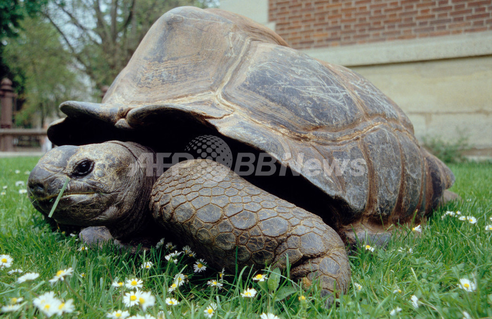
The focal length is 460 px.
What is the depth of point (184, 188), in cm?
83.7
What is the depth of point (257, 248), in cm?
77.2
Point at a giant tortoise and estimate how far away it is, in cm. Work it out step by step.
Position in the image: (246, 122)
Endpoints: (49, 130), (453, 178)
Size in the image = √((453 − 49)² + (178 − 130)²) = 407 px
Physical size ≈ 82.0 cm
Distance = focal length × physical size ÷ size in the image = 460 × 82.0 ÷ 407 = 92.7 cm
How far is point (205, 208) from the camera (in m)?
0.796
